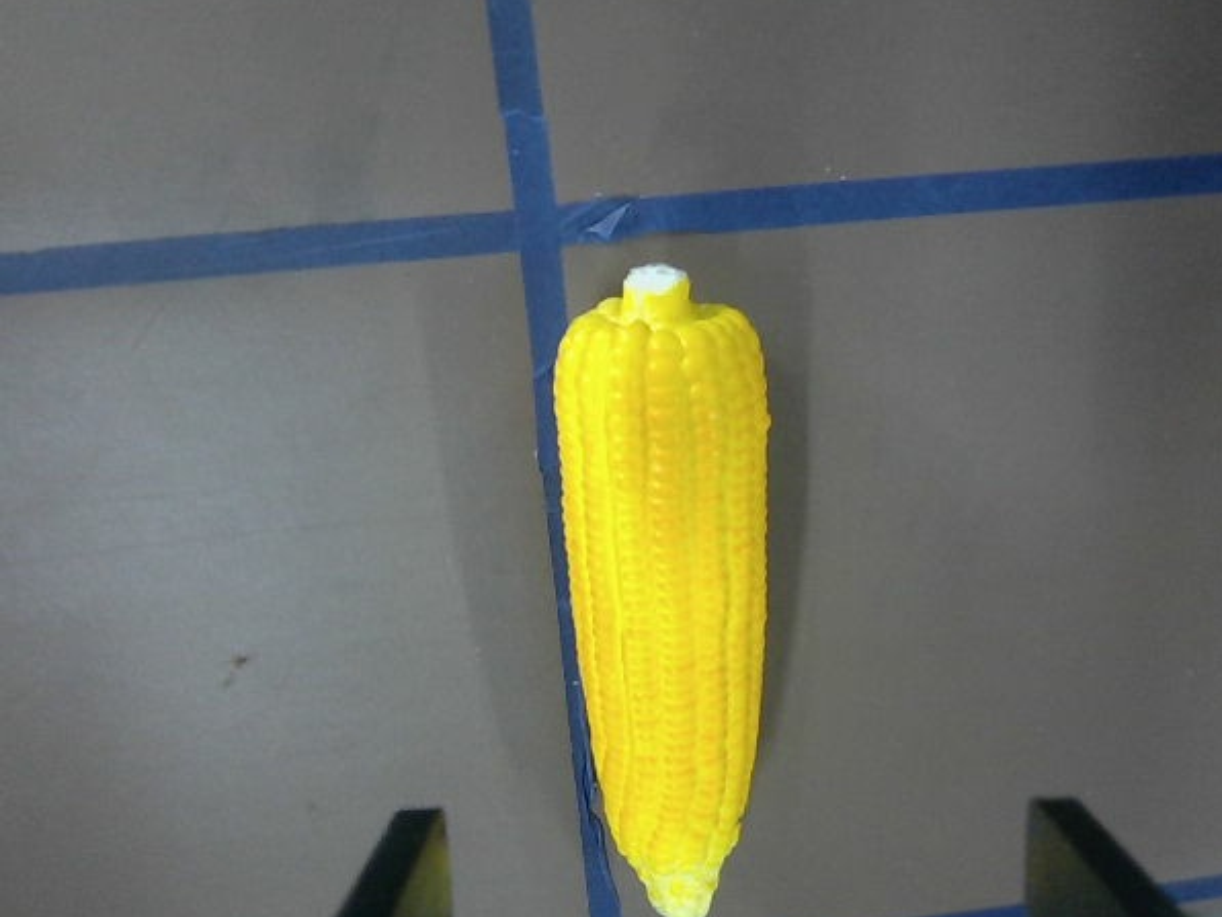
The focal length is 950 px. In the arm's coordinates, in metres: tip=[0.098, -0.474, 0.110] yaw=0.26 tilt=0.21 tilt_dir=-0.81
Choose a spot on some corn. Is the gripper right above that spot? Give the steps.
Corn: pixel (661, 606)
Where the gripper would land: (684, 653)
Offset right in the picture ≈ -0.005 m
Offset up in the picture ≈ 0.013 m
Picture right, in the arm's axes = (cos(yaw), sin(yaw)) = (cos(0.26), sin(0.26)) = (0.966, 0.257)
Picture up, in the arm's axes = (-sin(yaw), cos(yaw)) = (-0.257, 0.966)
Move = offset right · picture right + offset up · picture up = -0.005 · (0.966, 0.257) + 0.013 · (-0.257, 0.966) = (-0.008, 0.011) m
New position = tip + move = (0.098, -0.474) + (-0.008, 0.011) = (0.090, -0.463) m
Length of the move = √((-0.008)² + 0.011²) = 0.014 m
Lined up (within 0.02 m)? 0.014 < 0.02, so yes
